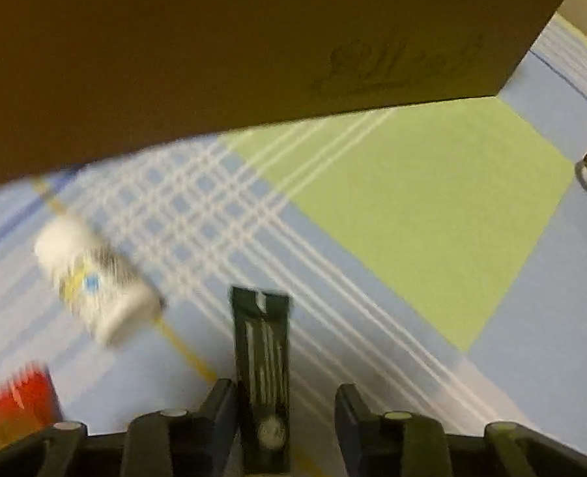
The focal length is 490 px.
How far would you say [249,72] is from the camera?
18.7 cm

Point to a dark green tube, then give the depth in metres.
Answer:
(263, 375), 0.165 metres

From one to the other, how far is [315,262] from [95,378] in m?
0.098

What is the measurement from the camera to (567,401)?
0.185m

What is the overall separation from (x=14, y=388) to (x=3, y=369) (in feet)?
0.061

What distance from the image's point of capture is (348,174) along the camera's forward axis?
220 mm

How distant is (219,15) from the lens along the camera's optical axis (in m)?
0.155

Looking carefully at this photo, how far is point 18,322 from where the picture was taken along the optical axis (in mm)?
166

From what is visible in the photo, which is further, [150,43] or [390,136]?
[390,136]

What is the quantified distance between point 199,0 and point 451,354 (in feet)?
0.535

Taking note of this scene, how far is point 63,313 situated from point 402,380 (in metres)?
0.134

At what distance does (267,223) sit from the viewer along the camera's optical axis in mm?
202

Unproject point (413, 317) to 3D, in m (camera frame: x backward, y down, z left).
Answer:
(-0.192, 0.032, -0.049)

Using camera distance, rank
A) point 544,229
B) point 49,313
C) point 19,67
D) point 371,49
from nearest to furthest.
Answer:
point 19,67 < point 49,313 < point 371,49 < point 544,229

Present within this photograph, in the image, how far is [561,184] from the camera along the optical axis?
243 millimetres

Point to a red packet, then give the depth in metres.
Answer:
(1, 421), 0.129 metres

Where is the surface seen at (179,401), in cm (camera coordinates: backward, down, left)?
(-16.3, 5.8, 4.1)

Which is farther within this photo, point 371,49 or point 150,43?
point 371,49

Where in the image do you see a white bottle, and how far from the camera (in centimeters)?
[96, 277], 15.3 centimeters

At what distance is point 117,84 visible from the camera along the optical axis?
16.6cm

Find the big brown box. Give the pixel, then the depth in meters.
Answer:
(171, 30), 0.153 meters
